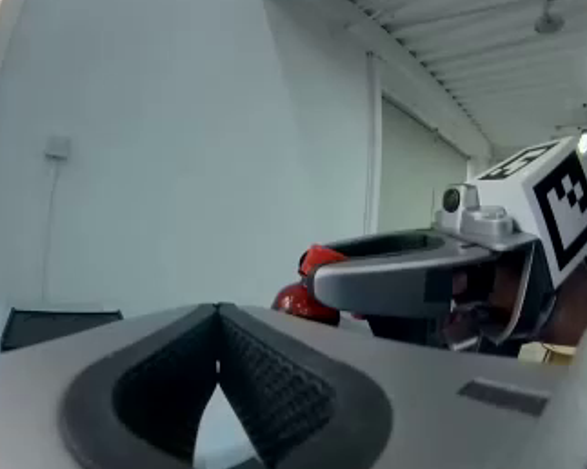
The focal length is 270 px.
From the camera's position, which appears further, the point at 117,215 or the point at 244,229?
the point at 244,229

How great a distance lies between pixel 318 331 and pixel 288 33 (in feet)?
6.002

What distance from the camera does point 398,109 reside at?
283.1 centimetres

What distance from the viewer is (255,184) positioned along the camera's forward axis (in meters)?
1.401

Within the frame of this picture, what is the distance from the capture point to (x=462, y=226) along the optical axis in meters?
0.200

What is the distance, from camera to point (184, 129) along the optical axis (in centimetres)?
107.9

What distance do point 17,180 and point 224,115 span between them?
96.4cm

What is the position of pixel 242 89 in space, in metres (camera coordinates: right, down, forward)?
(-0.232, -0.737, 1.262)

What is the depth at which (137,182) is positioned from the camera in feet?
3.191

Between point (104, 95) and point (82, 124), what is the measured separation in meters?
0.153

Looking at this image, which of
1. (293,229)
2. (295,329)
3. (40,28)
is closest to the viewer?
(295,329)

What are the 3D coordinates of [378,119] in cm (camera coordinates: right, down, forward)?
(73.3, -90.2, 216.4)

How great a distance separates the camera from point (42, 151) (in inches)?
27.08

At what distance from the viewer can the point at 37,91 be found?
61.8 centimetres

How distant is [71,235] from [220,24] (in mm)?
1254

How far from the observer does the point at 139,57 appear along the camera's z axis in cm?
86.5

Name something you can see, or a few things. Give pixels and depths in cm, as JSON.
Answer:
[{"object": "bottle", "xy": [302, 295], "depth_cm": 18.7}, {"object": "box", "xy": [55, 329], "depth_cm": 41.9}]

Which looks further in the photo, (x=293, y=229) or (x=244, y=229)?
(x=293, y=229)
